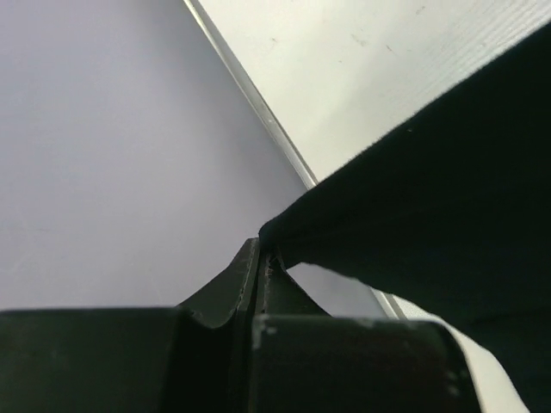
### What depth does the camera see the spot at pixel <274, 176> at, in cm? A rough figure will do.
Somewhere near 34 centimeters.

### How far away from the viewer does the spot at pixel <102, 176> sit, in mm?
About 268 millimeters from the camera.

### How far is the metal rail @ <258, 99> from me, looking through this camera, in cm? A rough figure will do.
The depth is 32 centimeters.

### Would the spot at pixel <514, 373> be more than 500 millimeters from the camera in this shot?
no

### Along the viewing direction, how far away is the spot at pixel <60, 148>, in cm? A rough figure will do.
I'd estimate 26 centimeters.

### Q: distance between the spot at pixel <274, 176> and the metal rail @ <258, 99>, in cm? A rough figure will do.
roughly 8 centimeters

